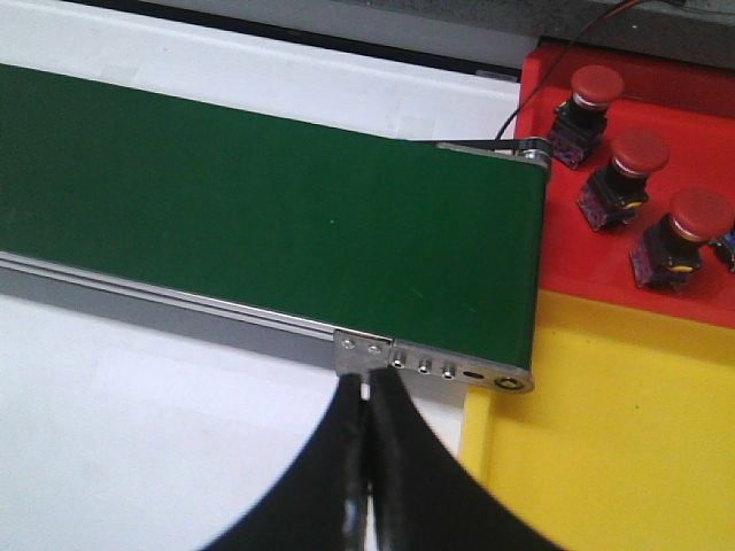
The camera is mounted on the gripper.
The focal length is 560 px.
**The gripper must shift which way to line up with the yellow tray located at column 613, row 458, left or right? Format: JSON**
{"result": "right"}

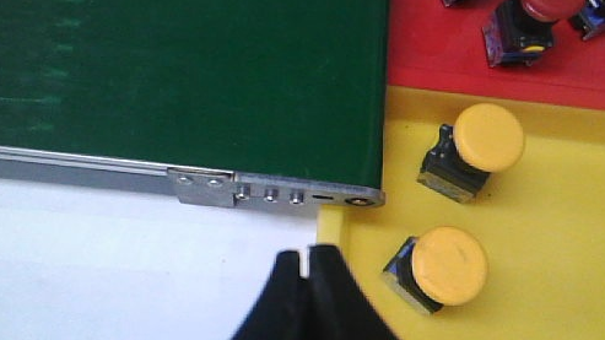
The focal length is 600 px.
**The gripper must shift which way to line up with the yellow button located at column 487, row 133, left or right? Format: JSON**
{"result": "right"}

